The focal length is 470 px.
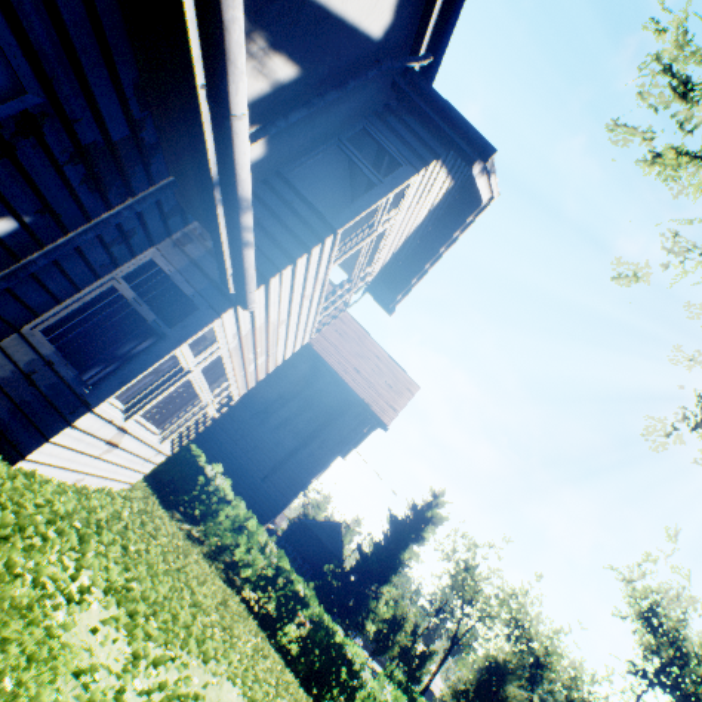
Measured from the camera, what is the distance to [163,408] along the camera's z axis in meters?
8.06

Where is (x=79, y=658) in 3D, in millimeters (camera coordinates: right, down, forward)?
(-2046, 2338, 3714)

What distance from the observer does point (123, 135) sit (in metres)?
4.27

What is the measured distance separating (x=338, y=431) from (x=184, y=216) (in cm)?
1367

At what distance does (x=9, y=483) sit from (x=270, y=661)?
8.25m

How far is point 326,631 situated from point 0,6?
44.7 ft

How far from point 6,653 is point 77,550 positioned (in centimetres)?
193

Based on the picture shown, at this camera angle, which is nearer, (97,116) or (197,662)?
(97,116)

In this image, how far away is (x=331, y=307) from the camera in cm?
928

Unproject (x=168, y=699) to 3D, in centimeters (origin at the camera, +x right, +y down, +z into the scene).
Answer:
(-166, 320, 440)

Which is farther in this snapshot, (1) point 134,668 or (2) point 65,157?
(1) point 134,668

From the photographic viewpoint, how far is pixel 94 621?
4328mm

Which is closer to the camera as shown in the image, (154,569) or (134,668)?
(134,668)

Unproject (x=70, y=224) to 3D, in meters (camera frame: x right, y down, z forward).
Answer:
(-2.56, -1.16, 4.63)

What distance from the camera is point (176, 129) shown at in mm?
4134

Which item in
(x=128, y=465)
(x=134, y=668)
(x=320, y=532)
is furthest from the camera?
(x=320, y=532)

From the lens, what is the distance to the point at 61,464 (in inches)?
222

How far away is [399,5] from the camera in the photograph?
555 centimetres

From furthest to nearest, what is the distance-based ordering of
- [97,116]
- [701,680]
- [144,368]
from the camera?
[701,680]
[144,368]
[97,116]

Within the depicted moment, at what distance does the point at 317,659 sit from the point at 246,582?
109 inches

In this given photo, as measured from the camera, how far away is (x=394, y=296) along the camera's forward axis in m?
10.9

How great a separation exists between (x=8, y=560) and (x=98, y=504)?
3.06 m

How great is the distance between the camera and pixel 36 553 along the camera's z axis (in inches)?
164
